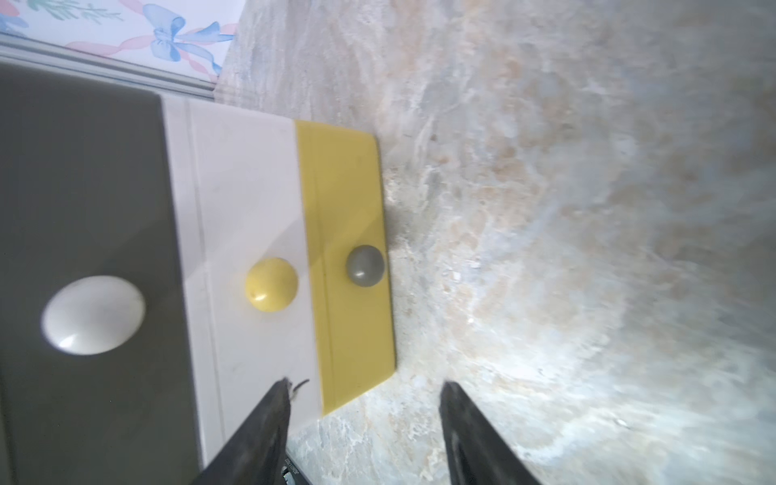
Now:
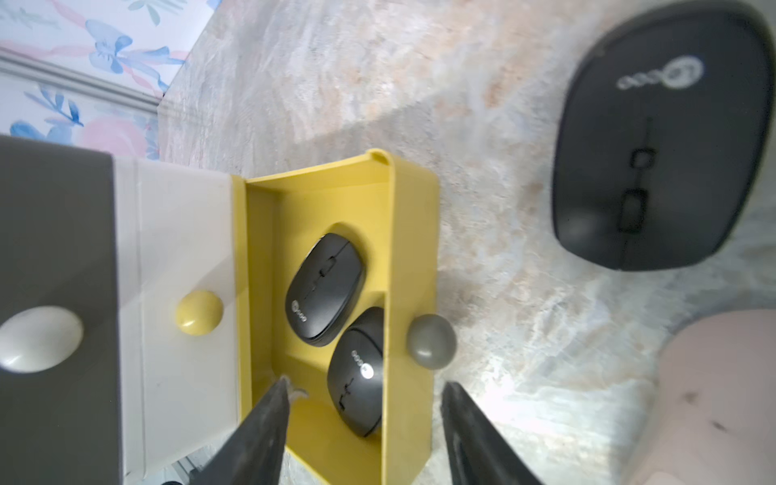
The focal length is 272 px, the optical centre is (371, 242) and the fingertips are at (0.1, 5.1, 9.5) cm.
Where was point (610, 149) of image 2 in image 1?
out of view
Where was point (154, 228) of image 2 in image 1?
[213, 182]
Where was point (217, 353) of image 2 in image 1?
[294, 333]
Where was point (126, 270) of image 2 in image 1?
[187, 234]
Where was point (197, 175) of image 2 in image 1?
[256, 118]
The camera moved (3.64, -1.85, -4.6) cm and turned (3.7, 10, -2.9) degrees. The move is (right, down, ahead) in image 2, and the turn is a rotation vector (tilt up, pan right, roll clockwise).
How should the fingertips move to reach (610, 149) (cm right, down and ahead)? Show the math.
Same point in image 1: out of view, so can't triangulate
Estimated depth ≈ 11.4 cm
Right of the camera ≈ 10.1 cm
Down from the camera ≈ -3.6 cm
From the fingertips = (right, down, depth) - fingertips = (10.1, -3.6, 11.4) - (0.1, 5.1, 9.5) = (10.0, -8.7, 1.9) cm
Between the fingers? no
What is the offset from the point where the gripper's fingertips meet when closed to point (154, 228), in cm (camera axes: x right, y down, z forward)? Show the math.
Same point in image 1: (213, 182)
Lens distortion: small
With the camera's turn undone = (213, 182) rotated by (-3.7, -10, 2.9) degrees = (148, 184)
Shift in y = 184 - 228 = -44 px
Pixels from centre = 184 - 242 = -58 px
Depth = (focal length * move down - pixels from centre * move ahead) / shift = (272 * (-1.85) - (-58) * (-4.6)) / (-44) = (-503.2 - 266.8) / (-44) = -770 / (-44) = 17.5 cm
Right of the camera = (x - centre x) * depth / focal length = (154 - 371) * 17.5 / 272 = -14.0 cm
Down from the camera = (y - centre y) * depth / focal length = (228 - 242) * 17.5 / 272 = -0.9 cm
From the fingertips = (right, down, depth) - fingertips = (-14.0, -0.9, 17.5) - (0.1, 5.1, 9.5) = (-14.1, -6.0, 8.0) cm
Between the fingers? no
